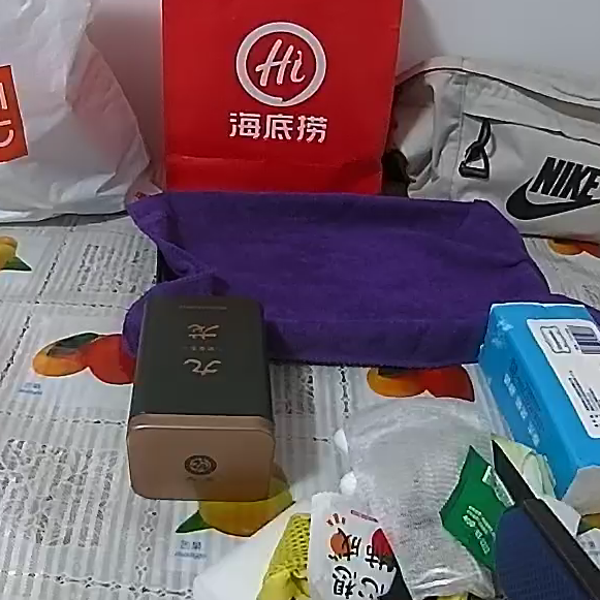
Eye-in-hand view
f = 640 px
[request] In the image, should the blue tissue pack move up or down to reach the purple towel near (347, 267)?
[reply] up
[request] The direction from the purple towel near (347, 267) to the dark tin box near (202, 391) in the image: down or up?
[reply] down
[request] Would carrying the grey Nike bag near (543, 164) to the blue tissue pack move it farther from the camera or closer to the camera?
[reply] closer
